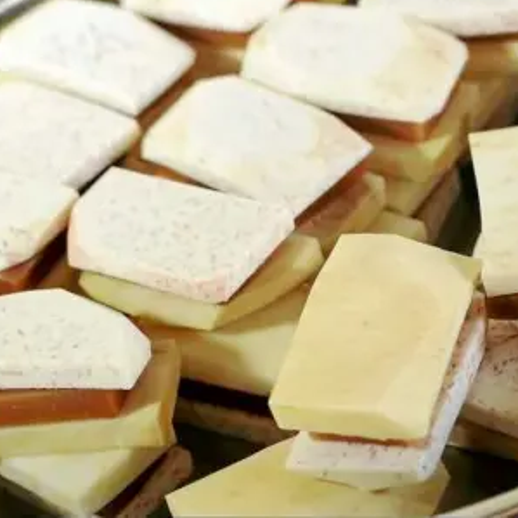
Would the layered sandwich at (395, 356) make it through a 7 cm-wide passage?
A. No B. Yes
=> B.
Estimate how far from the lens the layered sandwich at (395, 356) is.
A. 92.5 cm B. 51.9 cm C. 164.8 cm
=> B.
